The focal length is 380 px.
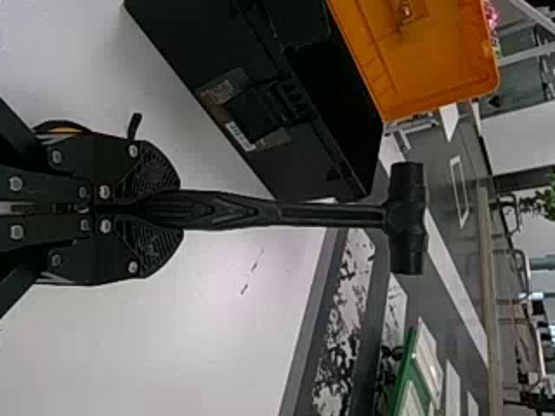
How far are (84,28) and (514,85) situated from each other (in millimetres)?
10090

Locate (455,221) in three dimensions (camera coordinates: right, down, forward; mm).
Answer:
(2672, 196, 5516)

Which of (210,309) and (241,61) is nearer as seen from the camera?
(241,61)

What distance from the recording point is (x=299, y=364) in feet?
5.96

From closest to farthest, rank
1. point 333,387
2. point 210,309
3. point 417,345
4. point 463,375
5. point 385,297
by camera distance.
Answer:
point 210,309 < point 333,387 < point 417,345 < point 385,297 < point 463,375

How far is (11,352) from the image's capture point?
0.28m

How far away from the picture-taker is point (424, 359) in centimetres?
265.8

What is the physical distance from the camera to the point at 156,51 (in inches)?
17.37

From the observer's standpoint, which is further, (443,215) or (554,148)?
(554,148)

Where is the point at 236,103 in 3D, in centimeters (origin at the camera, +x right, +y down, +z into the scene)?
(-4.7, -12.4, 44.5)

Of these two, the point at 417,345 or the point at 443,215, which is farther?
the point at 443,215

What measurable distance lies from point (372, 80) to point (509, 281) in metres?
8.67

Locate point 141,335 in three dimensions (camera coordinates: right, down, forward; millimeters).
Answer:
(-130, 123, 368)

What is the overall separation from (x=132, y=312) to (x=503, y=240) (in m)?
9.24

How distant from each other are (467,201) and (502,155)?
3.35 metres

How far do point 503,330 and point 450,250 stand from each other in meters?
3.13

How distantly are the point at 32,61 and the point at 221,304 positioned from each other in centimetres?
30.8

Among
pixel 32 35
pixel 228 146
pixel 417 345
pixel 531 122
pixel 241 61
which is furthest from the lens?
pixel 531 122

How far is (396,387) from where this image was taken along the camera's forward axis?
224.4 cm

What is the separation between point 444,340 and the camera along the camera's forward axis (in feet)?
12.95

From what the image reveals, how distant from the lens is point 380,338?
2619mm

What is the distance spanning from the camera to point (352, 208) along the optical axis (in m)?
0.19

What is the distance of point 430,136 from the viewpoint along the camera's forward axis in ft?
16.90
